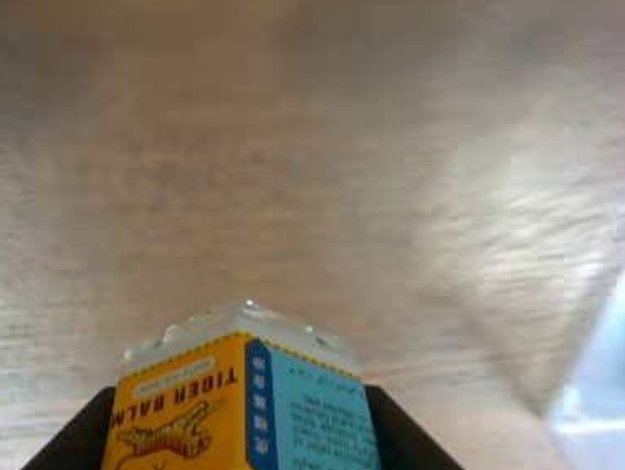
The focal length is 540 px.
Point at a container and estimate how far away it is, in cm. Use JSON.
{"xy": [240, 437], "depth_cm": 6.5}
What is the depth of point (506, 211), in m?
0.15
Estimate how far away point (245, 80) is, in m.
0.12
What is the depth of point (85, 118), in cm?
12.2
